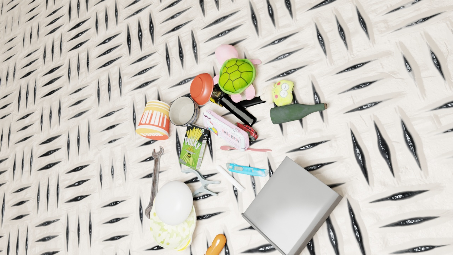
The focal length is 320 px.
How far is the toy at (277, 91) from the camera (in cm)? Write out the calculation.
Edge pixels: (260, 95), (292, 95)
True size ≈ 10.7 cm
Size in the image = 292 - 260 = 32 px
Distance from the camera = focal length · true size / size in the image = 320 · 10.7 / 32 = 107.0 cm
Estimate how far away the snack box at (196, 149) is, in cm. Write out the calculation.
Edge pixels: (198, 126), (188, 166)
True size ≈ 15.0 cm
Size in the image = √((198 - 188)² + (166 - 126)²) = 41 px
Distance from the camera = focal length · true size / size in the image = 320 · 15.0 / 41 = 117.1 cm
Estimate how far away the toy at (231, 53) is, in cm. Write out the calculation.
Edge pixels: (234, 47), (234, 101)
True size ≈ 19.3 cm
Size in the image = 101 - 47 = 54 px
Distance from the camera = focal length · true size / size in the image = 320 · 19.3 / 54 = 114.4 cm
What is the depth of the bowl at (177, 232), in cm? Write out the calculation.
Edge pixels: (149, 226), (195, 226)
True size ≈ 15.9 cm
Size in the image = 195 - 149 = 46 px
Distance from the camera = focal length · true size / size in the image = 320 · 15.9 / 46 = 110.6 cm
